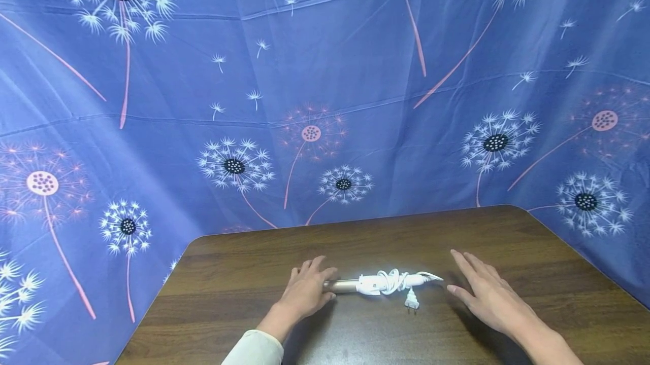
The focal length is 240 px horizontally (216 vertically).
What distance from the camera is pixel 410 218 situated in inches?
28.09

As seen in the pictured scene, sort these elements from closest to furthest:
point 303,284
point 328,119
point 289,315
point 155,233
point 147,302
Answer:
1. point 289,315
2. point 303,284
3. point 328,119
4. point 147,302
5. point 155,233

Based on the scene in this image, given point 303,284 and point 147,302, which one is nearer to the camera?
point 303,284

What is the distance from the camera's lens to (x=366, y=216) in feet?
2.365

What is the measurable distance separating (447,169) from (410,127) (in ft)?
0.620

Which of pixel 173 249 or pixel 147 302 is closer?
pixel 147 302

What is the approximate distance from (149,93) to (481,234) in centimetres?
84.3

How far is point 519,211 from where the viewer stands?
2.197 ft

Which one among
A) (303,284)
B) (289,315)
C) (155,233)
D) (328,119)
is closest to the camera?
(289,315)

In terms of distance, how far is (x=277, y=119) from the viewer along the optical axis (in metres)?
0.487

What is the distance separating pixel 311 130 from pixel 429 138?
0.880ft

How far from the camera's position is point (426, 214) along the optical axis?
72.3 centimetres

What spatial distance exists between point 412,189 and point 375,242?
0.628 feet

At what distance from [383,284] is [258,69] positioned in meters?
0.534

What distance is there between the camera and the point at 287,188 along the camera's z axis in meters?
0.622

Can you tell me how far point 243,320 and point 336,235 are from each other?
32.5cm

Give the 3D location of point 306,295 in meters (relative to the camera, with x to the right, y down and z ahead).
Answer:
(-0.022, 0.221, 0.419)

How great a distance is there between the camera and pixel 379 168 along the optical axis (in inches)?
23.22

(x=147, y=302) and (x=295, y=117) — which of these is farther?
(x=147, y=302)

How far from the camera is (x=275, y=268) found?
2.028ft

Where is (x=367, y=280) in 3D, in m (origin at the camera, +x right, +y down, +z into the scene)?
(0.105, 0.236, 0.513)

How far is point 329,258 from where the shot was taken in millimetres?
623

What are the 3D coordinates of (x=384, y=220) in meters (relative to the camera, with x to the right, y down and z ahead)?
(0.200, 0.129, 0.721)
